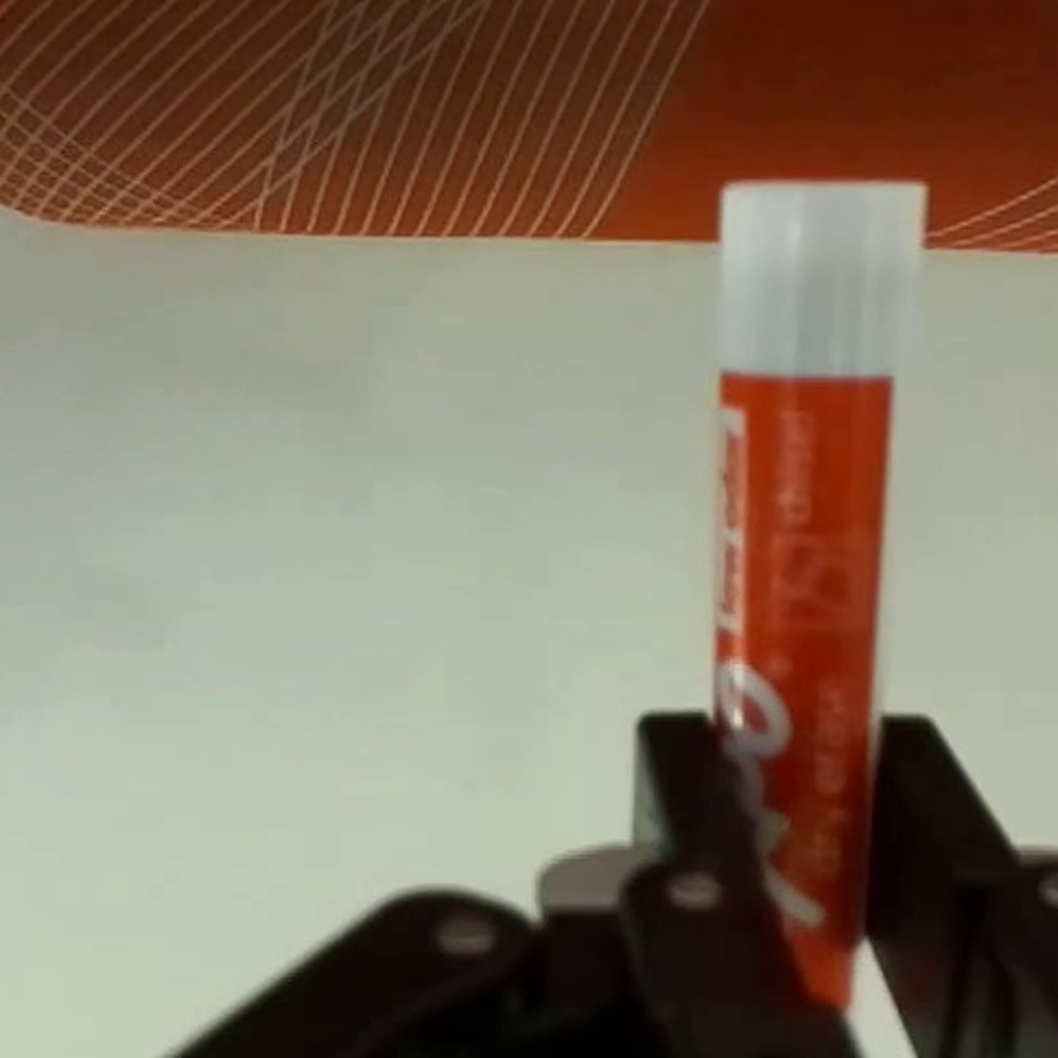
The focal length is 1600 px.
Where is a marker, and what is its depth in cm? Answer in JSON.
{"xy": [809, 532], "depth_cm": 14.7}
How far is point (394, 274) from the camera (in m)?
1.025
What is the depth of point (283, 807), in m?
1.091
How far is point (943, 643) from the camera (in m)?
1.080
